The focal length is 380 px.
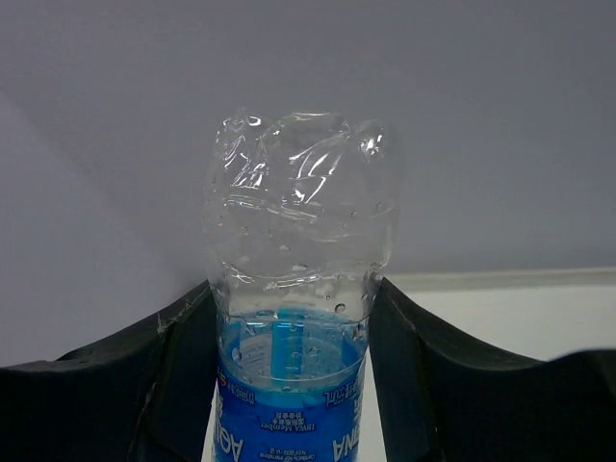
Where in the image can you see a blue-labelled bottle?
(294, 385)

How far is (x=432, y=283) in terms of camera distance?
0.656 metres

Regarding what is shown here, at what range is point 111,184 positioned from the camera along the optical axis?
64.4 cm

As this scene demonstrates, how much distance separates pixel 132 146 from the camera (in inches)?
22.10

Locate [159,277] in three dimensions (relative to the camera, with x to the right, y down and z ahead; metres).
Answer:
(-0.340, 0.099, 0.855)

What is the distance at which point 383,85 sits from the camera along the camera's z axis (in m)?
0.454

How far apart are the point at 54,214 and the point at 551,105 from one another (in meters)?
0.763

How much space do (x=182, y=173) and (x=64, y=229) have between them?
0.276 meters

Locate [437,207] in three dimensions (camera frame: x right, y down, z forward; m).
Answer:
(0.186, -0.039, 0.555)

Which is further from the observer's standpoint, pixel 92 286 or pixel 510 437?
pixel 92 286

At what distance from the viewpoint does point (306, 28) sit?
0.425 metres

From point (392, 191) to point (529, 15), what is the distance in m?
0.254

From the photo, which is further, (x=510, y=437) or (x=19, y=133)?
(x=19, y=133)

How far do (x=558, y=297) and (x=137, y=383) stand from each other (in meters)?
0.634

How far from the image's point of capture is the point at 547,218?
1.687ft

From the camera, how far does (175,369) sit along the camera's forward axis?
0.091m

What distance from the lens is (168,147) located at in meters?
0.552

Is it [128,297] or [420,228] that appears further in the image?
[128,297]
